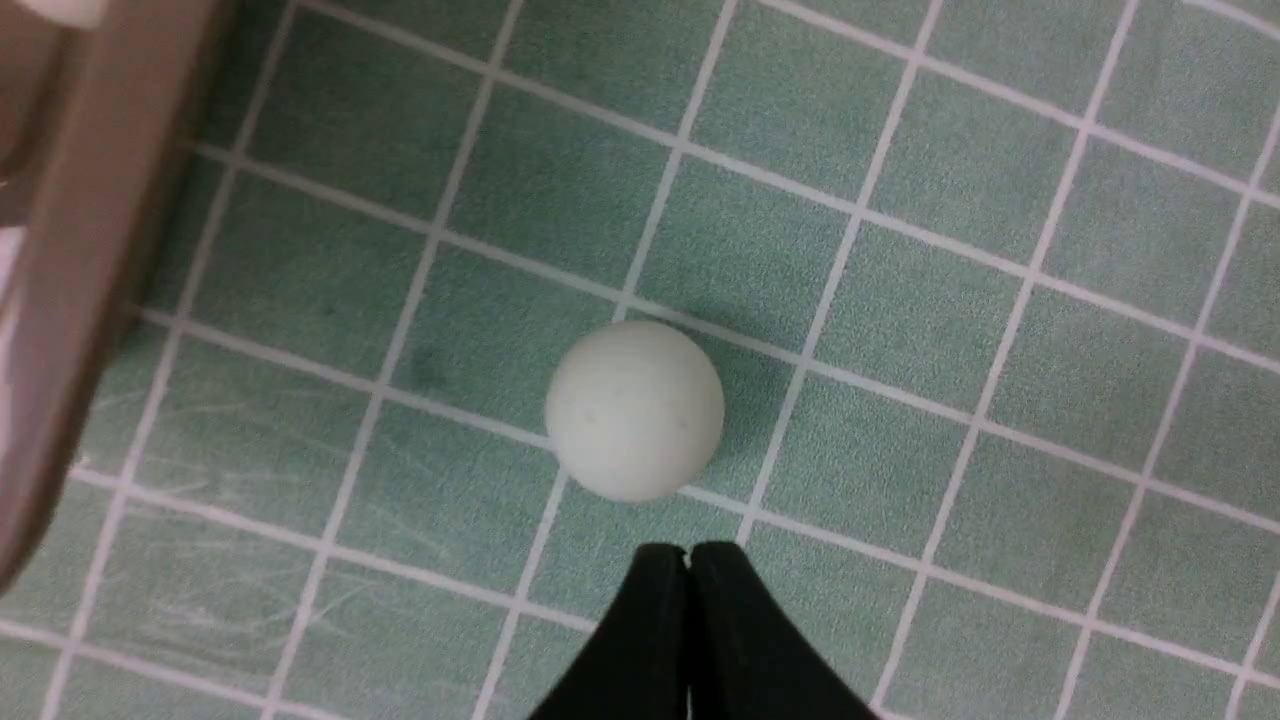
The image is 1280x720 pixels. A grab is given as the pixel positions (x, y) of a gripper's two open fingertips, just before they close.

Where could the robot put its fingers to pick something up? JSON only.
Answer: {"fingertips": [[555, 513], [704, 300]]}

